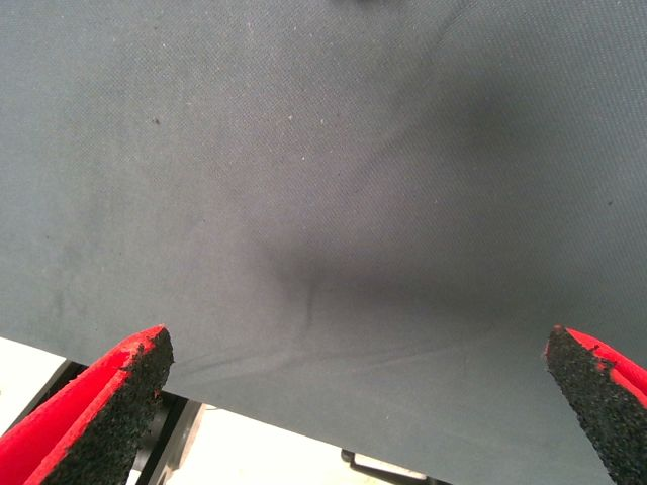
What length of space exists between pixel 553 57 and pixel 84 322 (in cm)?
23.0

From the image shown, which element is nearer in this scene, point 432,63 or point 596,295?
point 432,63

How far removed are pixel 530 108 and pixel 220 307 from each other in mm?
148

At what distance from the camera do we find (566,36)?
0.11 metres

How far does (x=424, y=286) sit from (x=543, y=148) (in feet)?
0.22

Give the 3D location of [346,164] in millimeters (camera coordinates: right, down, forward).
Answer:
(7, -31, 141)

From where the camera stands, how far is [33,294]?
0.629 feet

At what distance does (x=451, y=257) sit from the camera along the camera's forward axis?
6.09 inches

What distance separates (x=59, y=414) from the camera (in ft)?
0.21

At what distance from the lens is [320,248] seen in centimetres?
16.0

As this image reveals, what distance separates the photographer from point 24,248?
7.00 inches

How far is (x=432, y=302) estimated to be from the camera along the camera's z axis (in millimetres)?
166

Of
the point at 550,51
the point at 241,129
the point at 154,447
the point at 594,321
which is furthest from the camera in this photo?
the point at 154,447

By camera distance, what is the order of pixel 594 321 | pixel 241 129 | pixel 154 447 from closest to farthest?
pixel 241 129, pixel 594 321, pixel 154 447

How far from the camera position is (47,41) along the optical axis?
0.13m

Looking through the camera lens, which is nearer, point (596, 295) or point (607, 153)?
point (607, 153)

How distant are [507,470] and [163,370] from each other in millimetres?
209

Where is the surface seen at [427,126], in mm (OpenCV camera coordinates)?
(34, -42, 131)

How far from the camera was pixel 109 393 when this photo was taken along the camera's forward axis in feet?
0.23

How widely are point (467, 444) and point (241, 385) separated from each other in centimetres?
12.6

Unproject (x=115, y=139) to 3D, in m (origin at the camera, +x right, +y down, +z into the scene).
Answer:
(-0.080, -0.042, 0.146)

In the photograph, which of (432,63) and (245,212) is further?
(245,212)

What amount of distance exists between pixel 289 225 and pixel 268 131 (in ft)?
0.12
